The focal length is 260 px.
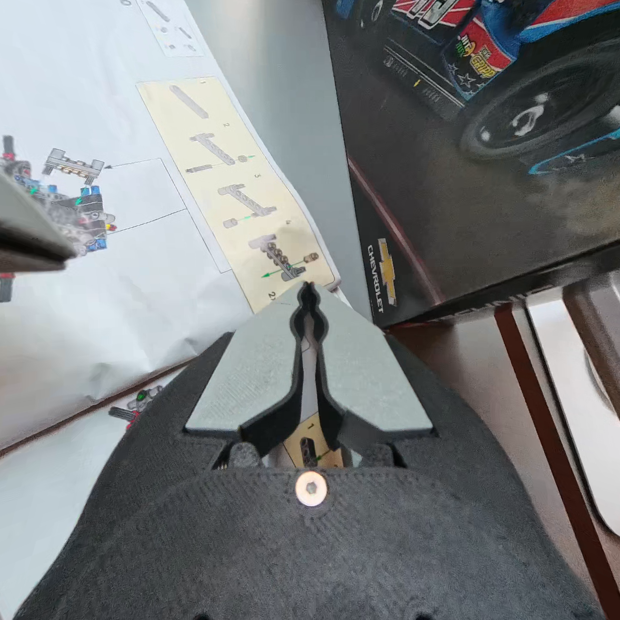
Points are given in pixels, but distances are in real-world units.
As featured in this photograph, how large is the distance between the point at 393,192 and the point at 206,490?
15.8cm

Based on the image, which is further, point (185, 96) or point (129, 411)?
point (185, 96)

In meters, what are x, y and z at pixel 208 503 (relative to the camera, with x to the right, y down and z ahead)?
(-0.019, 0.035, 0.048)

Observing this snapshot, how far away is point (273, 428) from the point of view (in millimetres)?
69

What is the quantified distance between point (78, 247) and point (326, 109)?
19.8 centimetres

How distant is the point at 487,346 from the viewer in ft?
0.630

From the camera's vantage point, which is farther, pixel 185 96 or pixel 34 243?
pixel 185 96

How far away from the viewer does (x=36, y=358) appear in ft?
0.349

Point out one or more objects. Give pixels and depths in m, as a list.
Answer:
- instruction booklet (110, 302): 0.122 m

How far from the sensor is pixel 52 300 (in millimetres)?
115

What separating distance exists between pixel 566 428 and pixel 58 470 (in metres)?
0.307

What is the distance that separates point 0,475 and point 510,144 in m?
0.224

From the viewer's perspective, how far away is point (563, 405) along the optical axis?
0.193 metres

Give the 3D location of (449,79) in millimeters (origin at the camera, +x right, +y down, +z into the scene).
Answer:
(60, -99, 112)

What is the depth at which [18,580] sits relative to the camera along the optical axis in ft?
0.314

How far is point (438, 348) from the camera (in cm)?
17.9

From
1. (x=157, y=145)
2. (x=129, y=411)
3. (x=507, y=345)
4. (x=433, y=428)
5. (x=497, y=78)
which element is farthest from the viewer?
(x=507, y=345)

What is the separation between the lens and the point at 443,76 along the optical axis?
115 millimetres
